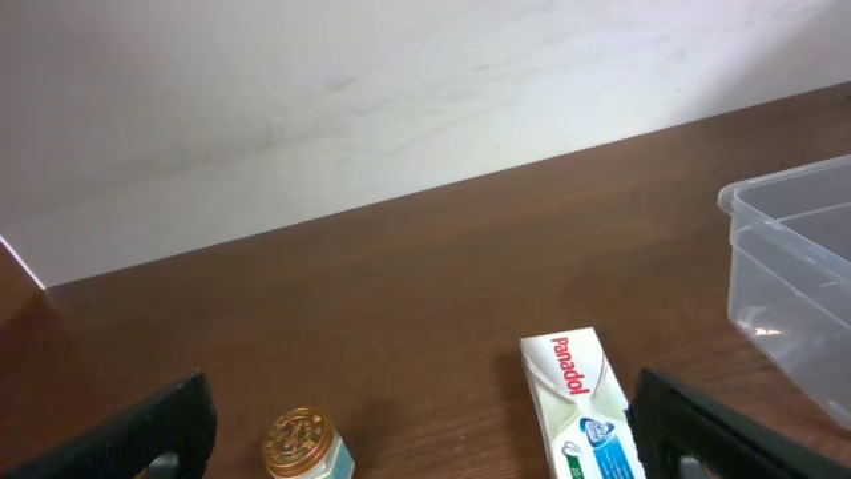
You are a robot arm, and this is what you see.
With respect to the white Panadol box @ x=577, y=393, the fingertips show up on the left side of the frame.
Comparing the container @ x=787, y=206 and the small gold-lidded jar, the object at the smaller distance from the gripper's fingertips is the small gold-lidded jar.
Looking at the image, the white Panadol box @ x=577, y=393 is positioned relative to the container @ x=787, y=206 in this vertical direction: down.
